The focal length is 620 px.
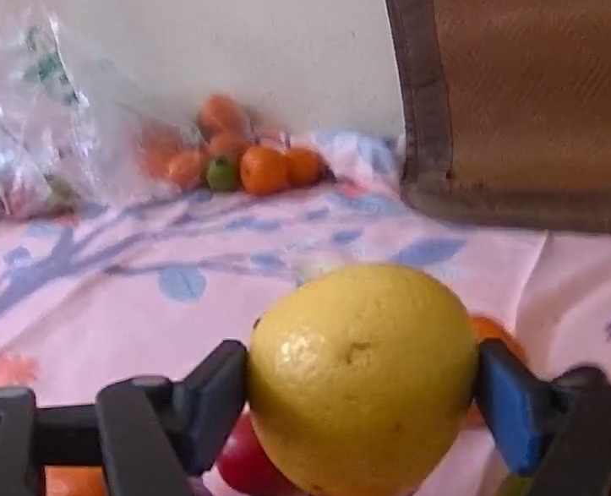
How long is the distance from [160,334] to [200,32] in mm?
328

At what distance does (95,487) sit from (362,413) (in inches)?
4.02

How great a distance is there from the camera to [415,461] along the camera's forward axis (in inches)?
4.71

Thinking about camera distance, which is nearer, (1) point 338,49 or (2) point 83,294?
(2) point 83,294

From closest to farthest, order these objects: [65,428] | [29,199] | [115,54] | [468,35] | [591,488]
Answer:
[591,488] → [65,428] → [468,35] → [29,199] → [115,54]

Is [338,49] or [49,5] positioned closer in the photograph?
[338,49]

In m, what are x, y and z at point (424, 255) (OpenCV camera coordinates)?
(0.066, 0.004, 0.346)

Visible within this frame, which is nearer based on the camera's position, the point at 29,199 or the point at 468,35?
the point at 468,35

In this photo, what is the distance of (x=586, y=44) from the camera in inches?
14.92

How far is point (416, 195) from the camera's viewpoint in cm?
42.6

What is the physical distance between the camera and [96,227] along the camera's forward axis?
1.424ft

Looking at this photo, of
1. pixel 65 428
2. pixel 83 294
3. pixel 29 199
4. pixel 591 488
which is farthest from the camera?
pixel 29 199

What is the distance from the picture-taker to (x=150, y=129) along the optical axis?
1.637 ft

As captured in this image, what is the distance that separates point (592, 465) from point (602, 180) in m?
0.367

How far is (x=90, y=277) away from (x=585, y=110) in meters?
0.340

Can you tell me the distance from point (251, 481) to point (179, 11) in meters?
0.451

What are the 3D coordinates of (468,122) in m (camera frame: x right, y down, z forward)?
(0.119, -0.091, 0.445)

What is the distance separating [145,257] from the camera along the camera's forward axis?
1.252 ft

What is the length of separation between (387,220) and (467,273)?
92 mm

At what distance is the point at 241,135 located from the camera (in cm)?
51.9

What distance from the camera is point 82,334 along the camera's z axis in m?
0.307

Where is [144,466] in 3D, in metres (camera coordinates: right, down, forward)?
(-0.020, 0.027, 0.073)

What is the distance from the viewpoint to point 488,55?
0.418 m
